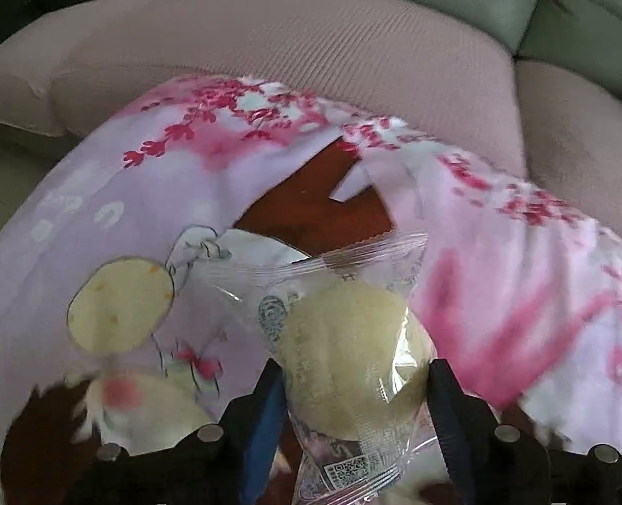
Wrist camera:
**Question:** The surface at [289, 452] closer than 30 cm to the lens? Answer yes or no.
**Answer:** yes

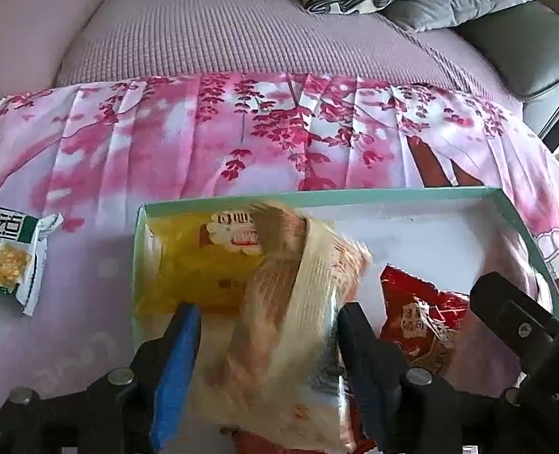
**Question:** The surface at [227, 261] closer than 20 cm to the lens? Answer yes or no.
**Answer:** yes

